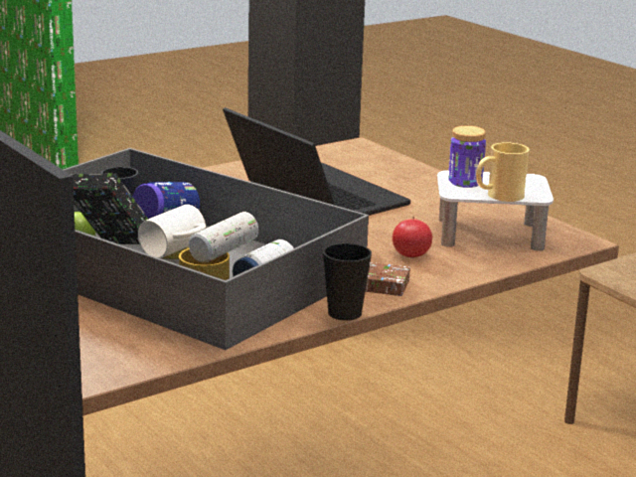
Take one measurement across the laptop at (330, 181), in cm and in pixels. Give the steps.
Real span ≈ 37.6 cm
Endpoints: (234, 143), (396, 208)
Span in pixels = sqrt((396 - 234)^2 + (208 - 143)^2) = 175 px
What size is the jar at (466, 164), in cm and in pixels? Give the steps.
Real span ≈ 11.9 cm
Endpoints: (465, 187), (469, 127)
Span in pixels = sqrt((469 - 465)^2 + (187 - 127)^2) = 60 px
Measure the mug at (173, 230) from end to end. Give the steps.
Real span ≈ 12.3 cm
Endpoints: (140, 244), (203, 219)
Span in pixels = sqrt((203 - 140)^2 + (244 - 219)^2) = 68 px
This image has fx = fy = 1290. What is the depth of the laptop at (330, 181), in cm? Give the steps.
Distance from the camera = focal length * real span / span in pixels = 1290 * 37.6 / 175 = 277.2 cm
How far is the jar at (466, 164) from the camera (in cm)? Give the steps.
Distance from the camera = focal length * real span / span in pixels = 1290 * 11.9 / 60 = 255.8 cm
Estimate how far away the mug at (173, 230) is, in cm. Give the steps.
Distance from the camera = focal length * real span / span in pixels = 1290 * 12.3 / 68 = 233.3 cm
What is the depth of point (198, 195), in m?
2.532
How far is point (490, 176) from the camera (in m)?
2.500
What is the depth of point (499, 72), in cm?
729.5
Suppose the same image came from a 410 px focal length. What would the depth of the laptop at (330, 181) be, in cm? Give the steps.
Distance from the camera = focal length * real span / span in pixels = 410 * 37.6 / 175 = 88.1 cm
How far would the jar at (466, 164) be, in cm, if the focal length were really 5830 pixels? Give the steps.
Distance from the camera = focal length * real span / span in pixels = 5830 * 11.9 / 60 = 1156.3 cm
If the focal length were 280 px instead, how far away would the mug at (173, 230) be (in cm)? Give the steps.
Distance from the camera = focal length * real span / span in pixels = 280 * 12.3 / 68 = 50.6 cm
